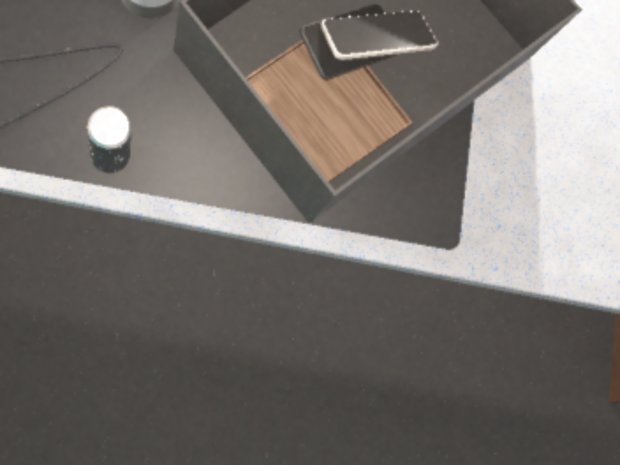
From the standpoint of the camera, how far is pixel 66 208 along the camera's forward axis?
230.2 cm

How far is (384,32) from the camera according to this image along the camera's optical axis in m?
1.402

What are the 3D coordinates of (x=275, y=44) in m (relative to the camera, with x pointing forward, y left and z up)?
(1.457, 0.046, 0.257)

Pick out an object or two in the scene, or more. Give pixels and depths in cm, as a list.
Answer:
- tray [328, 110]: 144.9 cm

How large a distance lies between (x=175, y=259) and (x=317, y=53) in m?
1.033

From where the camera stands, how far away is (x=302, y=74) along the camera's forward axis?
1.452m

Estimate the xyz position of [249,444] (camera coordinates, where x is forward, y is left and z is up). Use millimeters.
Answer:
(2280, 130, -442)

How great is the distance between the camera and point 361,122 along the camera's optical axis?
4.770 feet

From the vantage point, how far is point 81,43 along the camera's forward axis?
4.636 ft

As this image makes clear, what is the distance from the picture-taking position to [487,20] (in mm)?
1517

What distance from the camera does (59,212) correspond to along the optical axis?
229.8 cm

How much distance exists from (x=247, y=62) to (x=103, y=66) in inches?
7.76

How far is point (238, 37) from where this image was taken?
4.757 feet

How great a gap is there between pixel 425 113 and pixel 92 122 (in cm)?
47.0
